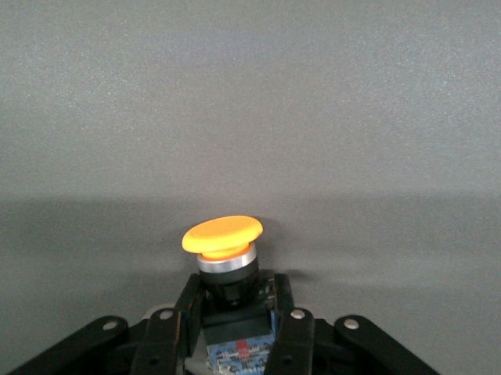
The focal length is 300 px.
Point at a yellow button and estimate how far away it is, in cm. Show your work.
Location: (221, 238)
Edge pixels: (183, 248), (262, 228)
Apparent span = sqrt((262 - 183)^2 + (248 - 228)^2) = 81 px
True span ≈ 4.0 cm
Distance = focal length * true span / apparent span = 300 * 4.0 / 81 = 14.8 cm
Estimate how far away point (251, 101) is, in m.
0.158
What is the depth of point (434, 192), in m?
0.161
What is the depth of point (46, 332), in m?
0.177
